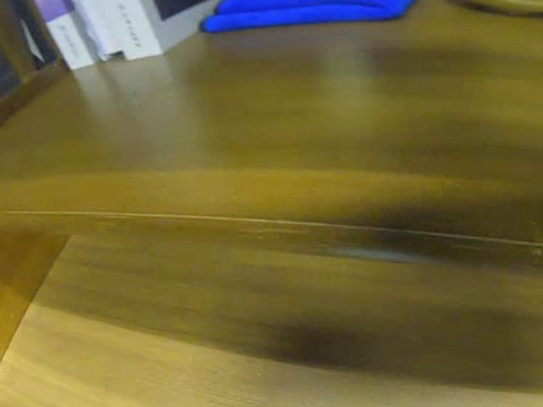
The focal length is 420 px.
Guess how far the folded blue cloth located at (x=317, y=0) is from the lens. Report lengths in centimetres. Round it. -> Roughly 25 cm.
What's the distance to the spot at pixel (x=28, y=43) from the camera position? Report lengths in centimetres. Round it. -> Around 30 cm.
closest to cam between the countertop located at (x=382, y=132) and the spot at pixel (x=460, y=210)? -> The nearer one is the spot at pixel (x=460, y=210).
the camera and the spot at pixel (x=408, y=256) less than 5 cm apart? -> Nope.
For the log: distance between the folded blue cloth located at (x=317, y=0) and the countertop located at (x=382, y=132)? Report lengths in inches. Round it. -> Close to 7 in.
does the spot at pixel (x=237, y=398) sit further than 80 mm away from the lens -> Yep.
